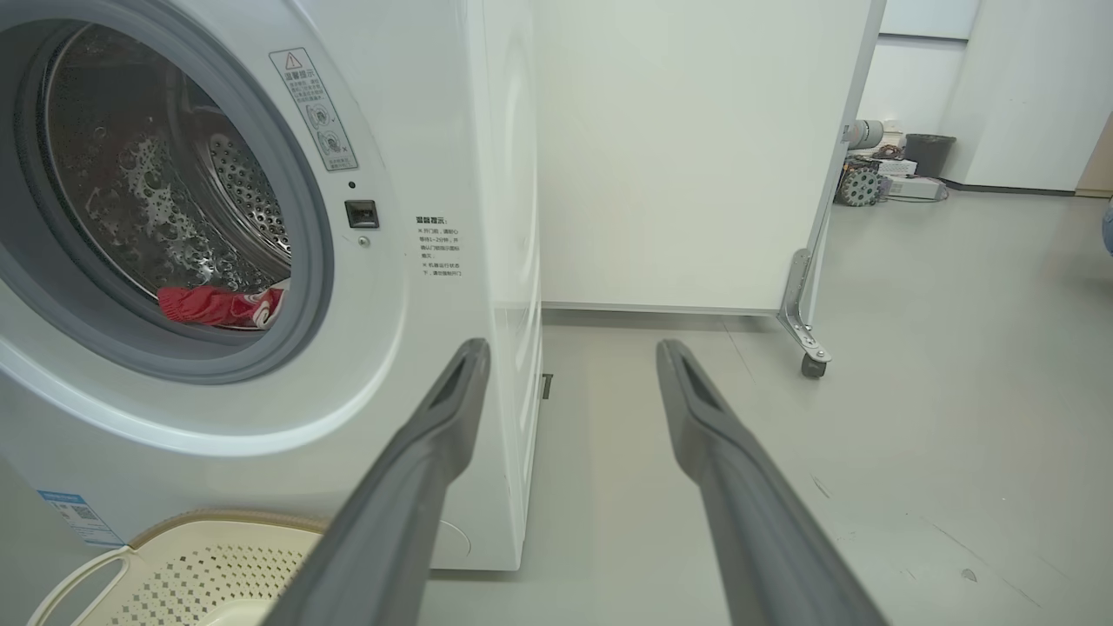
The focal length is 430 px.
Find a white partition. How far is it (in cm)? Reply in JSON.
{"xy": [678, 156], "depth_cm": 83.8}
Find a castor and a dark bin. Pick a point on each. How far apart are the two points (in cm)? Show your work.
Castor: at (814, 365), depth ≈ 86.6 cm
Dark bin: at (929, 153), depth ≈ 287.2 cm
Gap in the image plane ≈ 251.8 cm
Depth gap = 287.2 − 86.6 = 200.6 cm
Distance = √(gap in the image plane² + depth gap²) = √(251.8² + 200.6²) = 321.9 cm
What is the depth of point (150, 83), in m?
0.548
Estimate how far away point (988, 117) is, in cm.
250.8
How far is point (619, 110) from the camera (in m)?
0.804
